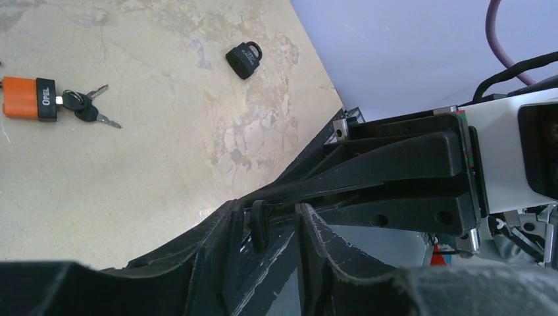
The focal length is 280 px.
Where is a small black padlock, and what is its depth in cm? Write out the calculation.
Pixel: (243, 60)
Edges: (236, 46), (255, 69)
Size in the image = √((255 - 236)² + (69 - 46)²) = 30 px
True size ≈ 5.2 cm
Distance from the camera = focal length · true size / size in the image = 280 · 5.2 / 30 = 48.5 cm
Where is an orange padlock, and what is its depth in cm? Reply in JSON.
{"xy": [27, 99], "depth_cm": 29.4}
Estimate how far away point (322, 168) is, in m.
0.188
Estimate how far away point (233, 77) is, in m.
0.530
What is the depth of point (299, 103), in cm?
65.4
